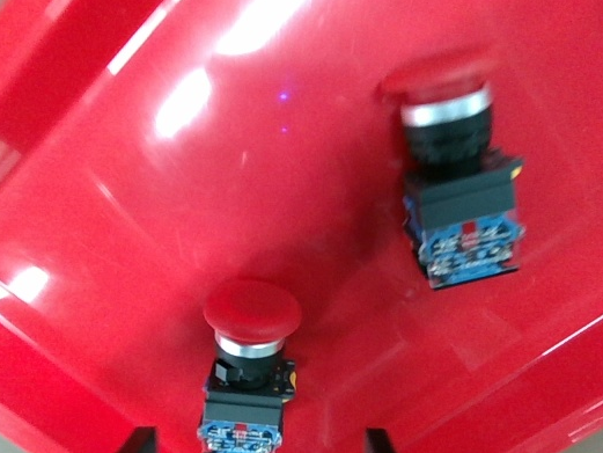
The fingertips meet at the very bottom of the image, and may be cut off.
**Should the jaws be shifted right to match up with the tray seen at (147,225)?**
No.

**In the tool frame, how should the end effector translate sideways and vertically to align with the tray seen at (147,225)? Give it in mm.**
Left: 47 mm and up: 81 mm.

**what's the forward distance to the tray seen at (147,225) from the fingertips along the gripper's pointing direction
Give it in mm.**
25 mm.

